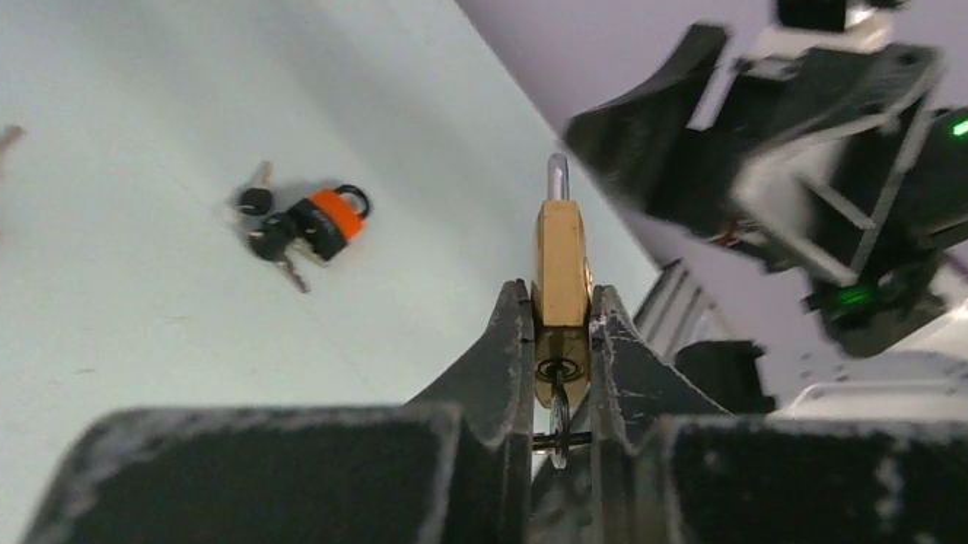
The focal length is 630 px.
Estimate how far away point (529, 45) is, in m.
0.816
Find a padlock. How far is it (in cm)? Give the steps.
Location: (330, 215)
Opposite edges: (317, 193), (350, 239)
Span in the image = √((350 − 317)² + (239 − 193)²) = 57 px
Physical span ≈ 4.1 cm
Distance = focal length × physical span / span in the image = 630 × 4.1 / 57 = 45.3 cm
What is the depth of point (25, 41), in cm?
37.7
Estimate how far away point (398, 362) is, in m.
0.457
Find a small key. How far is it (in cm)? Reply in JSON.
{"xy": [257, 196], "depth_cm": 43.0}
